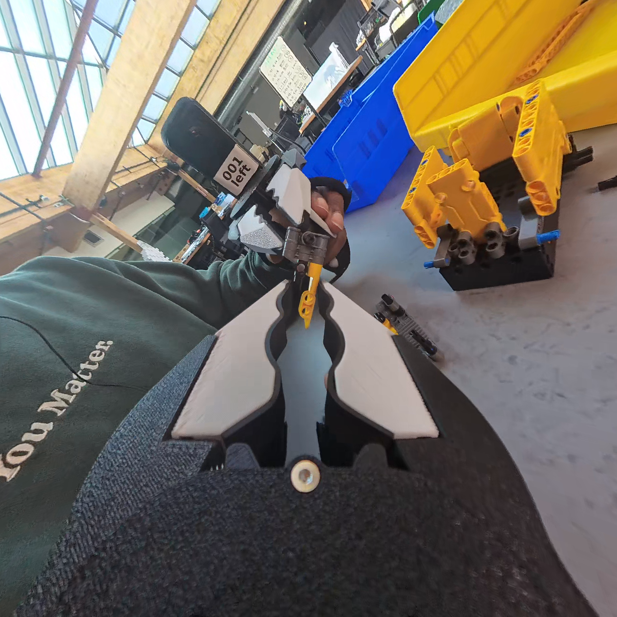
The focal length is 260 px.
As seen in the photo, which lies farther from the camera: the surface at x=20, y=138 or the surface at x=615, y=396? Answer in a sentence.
I think the surface at x=20, y=138.
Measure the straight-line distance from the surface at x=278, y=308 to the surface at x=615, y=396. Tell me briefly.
About 145 millimeters apart.
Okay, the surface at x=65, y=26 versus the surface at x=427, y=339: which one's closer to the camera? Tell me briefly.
Should be the surface at x=427, y=339.
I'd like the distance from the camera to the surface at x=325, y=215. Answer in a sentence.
I'd say 201 millimeters.
